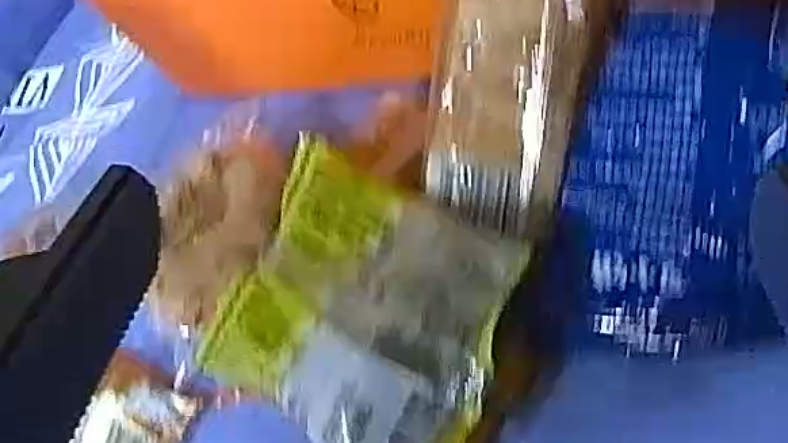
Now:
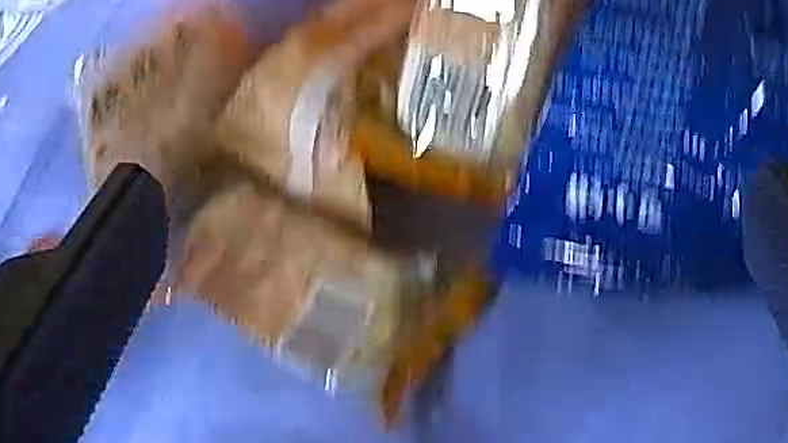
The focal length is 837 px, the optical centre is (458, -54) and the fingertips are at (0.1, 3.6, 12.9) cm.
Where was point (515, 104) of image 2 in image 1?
[534, 191]
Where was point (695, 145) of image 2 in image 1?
[705, 212]
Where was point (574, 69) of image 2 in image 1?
[586, 154]
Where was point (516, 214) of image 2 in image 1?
[546, 295]
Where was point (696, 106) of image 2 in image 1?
[703, 175]
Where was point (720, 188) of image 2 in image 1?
[734, 251]
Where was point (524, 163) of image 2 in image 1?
[549, 246]
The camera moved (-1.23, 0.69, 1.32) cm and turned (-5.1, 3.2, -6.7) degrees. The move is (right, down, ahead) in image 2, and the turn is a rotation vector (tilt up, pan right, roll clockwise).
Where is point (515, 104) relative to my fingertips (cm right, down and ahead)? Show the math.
Same point in image 1: (534, 191)
Lens distortion: small
Without the rotation = (534, 191) rotated by (5.1, -3.2, 6.7) degrees = (462, 116)
Shift in x = 462 - 515 = -53 px
Pixels from centre = 462 - 458 = 4 px
Depth = (focal length * move right - pixels from centre * move ahead) / shift = (837 * (-1.23) - 4 * 1.32) / (-53) = (-1029.51 - 5.28) / (-53) = -1034.79 / (-53) = 19.5 cm
Right of the camera = (x - centre x) * depth / focal length = (515 - 458) * 19.5 / 837 = 1.3 cm
Down from the camera = (y - centre y) * depth / focal length = (104 - (-54)) * 19.5 / 837 = 3.7 cm
From the fingertips = (right, down, depth) - fingertips = (1.3, 3.7, 19.5) - (0.1, 3.6, 12.9) = (1.2, 0.1, 6.6) cm
If I closed now, would that point be between the fingertips? no
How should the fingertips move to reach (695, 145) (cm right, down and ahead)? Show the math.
Same point in image 1: (705, 212)
Lens distortion: large, but it has little effect on this depth
Without the rotation = (705, 212) rotated by (5.1, -3.2, 6.7) degrees = (623, 152)
Shift in x = 623 - 695 = -72 px
Pixels from centre = 623 - 458 = 165 px
Depth = (focal length * move right - pixels from centre * move ahead) / shift = (837 * (-1.23) - 165 * 1.32) / (-72) = (-1029.51 - 217.8) / (-72) = -1247.31 / (-72) = 17.3 cm
Right of the camera ~ 5.2 cm
Down from the camera ~ 4.3 cm
From the fingertips = (right, down, depth) - fingertips = (5.2, 4.3, 17.3) - (0.1, 3.6, 12.9) = (5.1, 0.7, 4.4) cm
If I closed now, would that point be between the fingertips? no
